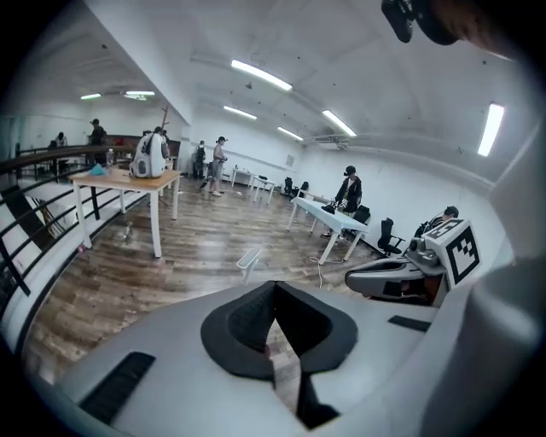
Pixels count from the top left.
What's the camera's distance to the white table seen at x=328, y=217? I need it in feet. Answer in a sentence.
The camera sees the white table seen at x=328, y=217 at a depth of 6.1 feet.
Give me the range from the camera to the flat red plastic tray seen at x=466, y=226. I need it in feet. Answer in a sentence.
This image doesn't seem to have a flat red plastic tray in it.
Is the spot at pixel x=207, y=232 nearer the camera than the spot at pixel x=340, y=212 is?
Yes.
